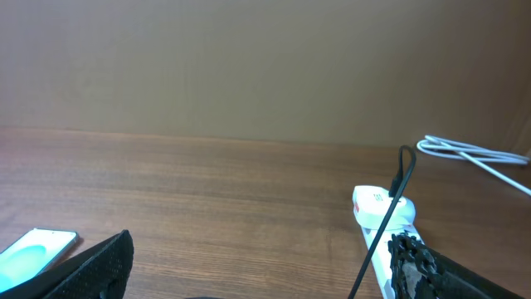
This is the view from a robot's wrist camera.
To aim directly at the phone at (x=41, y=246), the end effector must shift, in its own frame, down.
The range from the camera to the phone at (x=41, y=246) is 32.2 cm.
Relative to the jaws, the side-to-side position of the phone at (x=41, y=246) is 26.8 cm left.
